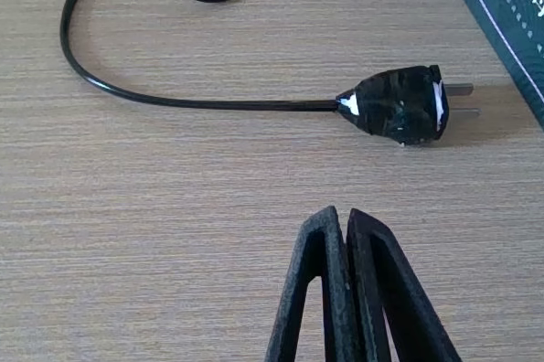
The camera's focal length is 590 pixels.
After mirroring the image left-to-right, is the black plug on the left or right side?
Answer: Left.
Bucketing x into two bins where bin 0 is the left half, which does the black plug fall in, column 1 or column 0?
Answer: Column 1.
